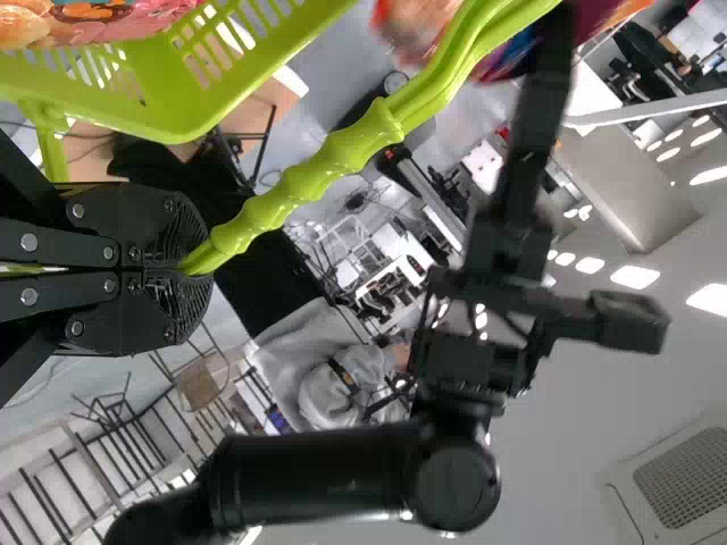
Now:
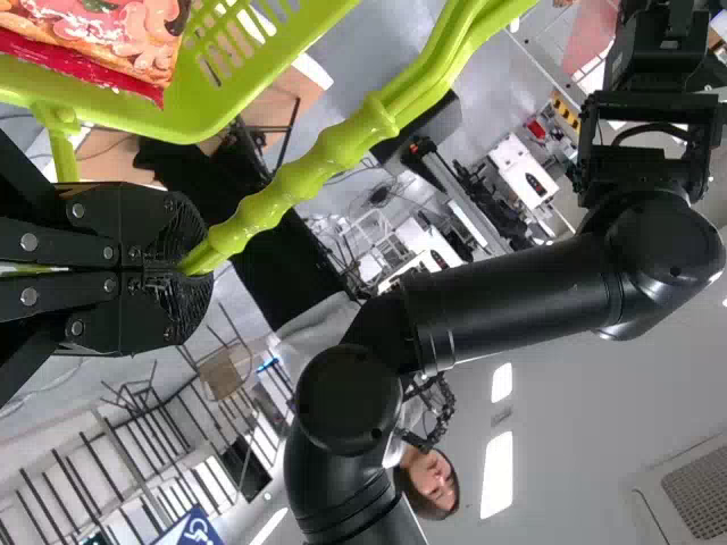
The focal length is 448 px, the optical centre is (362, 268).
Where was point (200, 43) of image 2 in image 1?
[179, 53]
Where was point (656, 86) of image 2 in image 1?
moved
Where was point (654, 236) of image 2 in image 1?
moved
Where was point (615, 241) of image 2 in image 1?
moved
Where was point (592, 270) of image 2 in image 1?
moved
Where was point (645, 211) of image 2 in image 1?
moved
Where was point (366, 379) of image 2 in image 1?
moved
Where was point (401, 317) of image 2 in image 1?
moved
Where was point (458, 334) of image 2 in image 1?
moved
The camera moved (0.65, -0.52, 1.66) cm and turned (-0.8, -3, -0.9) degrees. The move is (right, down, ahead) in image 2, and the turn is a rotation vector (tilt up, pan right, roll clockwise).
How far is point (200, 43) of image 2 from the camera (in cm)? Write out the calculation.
Match in image 1: (179, 53)
Lens distortion: small
With the camera's turn undone = (179, 53) rotated by (0.8, 3, 0.9) degrees = (208, 47)
Parallax in x = 208 - 200 = 8 px, too small to triangulate
Depth by eye ≈ 42.1 cm
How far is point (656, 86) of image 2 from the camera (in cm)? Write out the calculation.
Match in image 1: it moved, so can't triangulate
Depth by eye ≈ 36.3 cm
